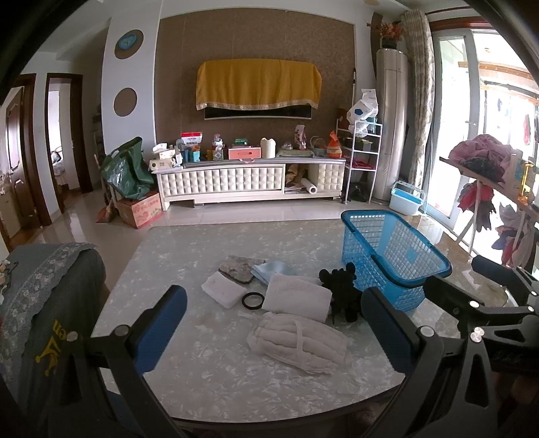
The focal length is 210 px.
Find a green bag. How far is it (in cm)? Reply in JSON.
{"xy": [125, 171], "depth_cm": 129.0}
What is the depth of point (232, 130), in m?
1.783
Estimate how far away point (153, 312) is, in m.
0.074
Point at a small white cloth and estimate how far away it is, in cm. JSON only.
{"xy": [224, 292], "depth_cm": 41.8}
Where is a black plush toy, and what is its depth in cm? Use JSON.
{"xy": [341, 289], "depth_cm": 36.7}
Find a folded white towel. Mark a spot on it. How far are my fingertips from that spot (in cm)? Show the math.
Where the fingertips would meet: at (272, 279), depth ≈ 13.1 cm
Folded white towel: at (296, 296), depth ≈ 36.8 cm
Forward = object depth - fingertip depth = 36.8 - 13.1 = 23.7 cm
Right of the fingertips ≈ 4.6 cm
Down from the fingertips ≈ 9.7 cm
Straight-line distance = √(forward² + right² + down²) = √(23.7² + 4.6² + 9.7²) = 26.0 cm
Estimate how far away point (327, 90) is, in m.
1.685
